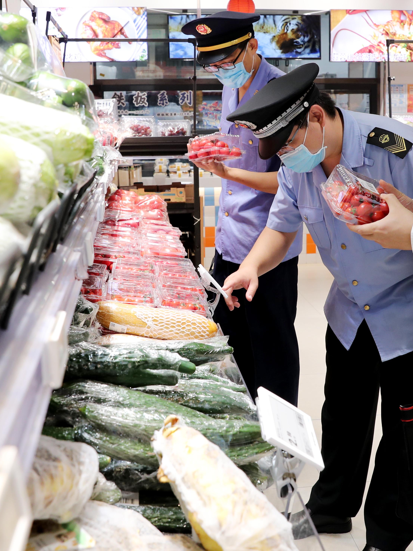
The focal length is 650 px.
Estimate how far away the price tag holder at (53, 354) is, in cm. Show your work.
Edges: (61, 310), (50, 388)
Actual span ≈ 6.6 cm
Span in the image = √((61 - 50)² + (388 - 310)²) = 79 px
Depth = focal length × actual span / span in the image = 650 × 6.6 / 79 = 54.3 cm
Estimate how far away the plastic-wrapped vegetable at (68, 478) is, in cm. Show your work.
Edges: (62, 440), (62, 522)
Actual span ≈ 10.0 cm
Span in the image = 522 - 440 = 82 px
Depth = focal length × actual span / span in the image = 650 × 10.0 / 82 = 79.3 cm
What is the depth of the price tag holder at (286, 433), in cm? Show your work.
Edges: (259, 387), (322, 469)
Actual span ≈ 16.8 cm
Span in the image = √((322 - 259)² + (469 - 387)²) = 103 px
Depth = focal length × actual span / span in the image = 650 × 16.8 / 103 = 106.0 cm
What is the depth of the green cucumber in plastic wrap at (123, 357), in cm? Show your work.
Edges: (67, 363), (195, 364)
Actual span ≈ 23.4 cm
Span in the image = √((195 - 67)² + (364 - 363)²) = 128 px
Depth = focal length × actual span / span in the image = 650 × 23.4 / 128 = 118.8 cm
